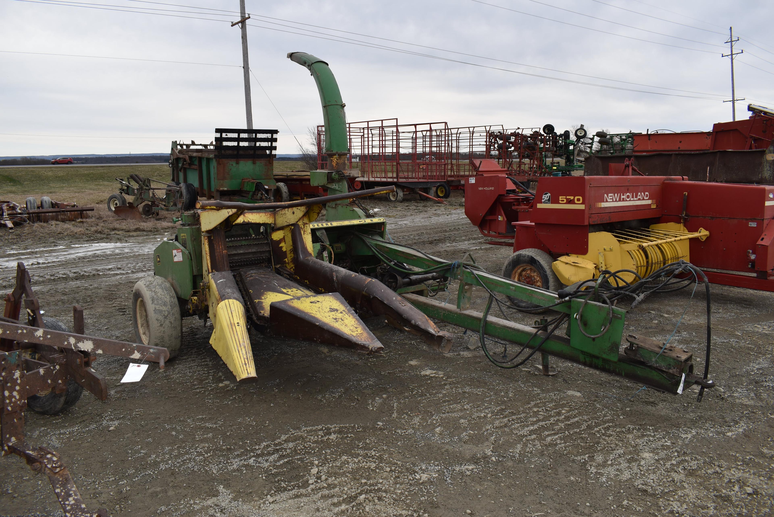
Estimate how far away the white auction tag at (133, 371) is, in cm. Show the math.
Edge pixels: (121, 382), (148, 365)
Actual size ≈ 17.3 cm
Apparent size = √((148 − 121)² + (382 − 365)²) = 32 px
Focal length ≈ 550 px
Depth = focal length × actual size / apparent size = 550 × 17.3 / 32 = 297.3 cm
